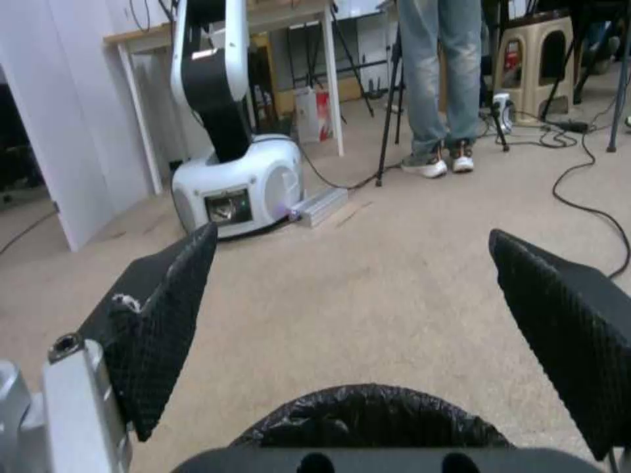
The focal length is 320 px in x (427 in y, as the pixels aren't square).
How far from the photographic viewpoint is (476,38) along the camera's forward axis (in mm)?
1211

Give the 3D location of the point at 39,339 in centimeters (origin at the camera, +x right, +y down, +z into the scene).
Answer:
(-78.4, 21.4, 92.1)

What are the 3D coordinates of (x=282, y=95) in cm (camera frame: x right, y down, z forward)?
(-29.8, -111.5, 326.9)

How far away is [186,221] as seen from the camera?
120.2 centimetres

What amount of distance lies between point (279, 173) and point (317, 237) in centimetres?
23.5

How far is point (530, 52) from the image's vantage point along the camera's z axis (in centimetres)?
159.8

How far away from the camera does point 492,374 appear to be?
56.9 cm

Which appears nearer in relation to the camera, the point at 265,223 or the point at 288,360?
the point at 288,360

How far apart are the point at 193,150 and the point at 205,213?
4.333 ft

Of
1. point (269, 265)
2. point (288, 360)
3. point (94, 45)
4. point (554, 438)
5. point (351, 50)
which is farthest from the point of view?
point (351, 50)

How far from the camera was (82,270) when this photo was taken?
1.248 meters

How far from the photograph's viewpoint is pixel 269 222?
1.190 m

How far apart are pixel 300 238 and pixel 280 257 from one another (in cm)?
11.1

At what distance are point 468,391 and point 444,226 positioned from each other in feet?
1.752

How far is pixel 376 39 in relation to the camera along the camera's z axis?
10.089 ft

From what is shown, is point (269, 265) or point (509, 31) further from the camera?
point (509, 31)

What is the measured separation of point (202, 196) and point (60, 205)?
2.406ft

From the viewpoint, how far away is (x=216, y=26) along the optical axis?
123.7 centimetres

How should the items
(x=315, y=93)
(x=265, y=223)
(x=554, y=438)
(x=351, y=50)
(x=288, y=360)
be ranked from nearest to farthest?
(x=554, y=438) → (x=288, y=360) → (x=265, y=223) → (x=315, y=93) → (x=351, y=50)

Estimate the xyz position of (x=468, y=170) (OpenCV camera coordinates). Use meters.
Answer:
(0.658, -0.222, 1.329)

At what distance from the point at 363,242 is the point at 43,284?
1204mm

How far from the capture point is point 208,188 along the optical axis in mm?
1125

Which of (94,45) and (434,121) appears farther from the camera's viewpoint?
(94,45)
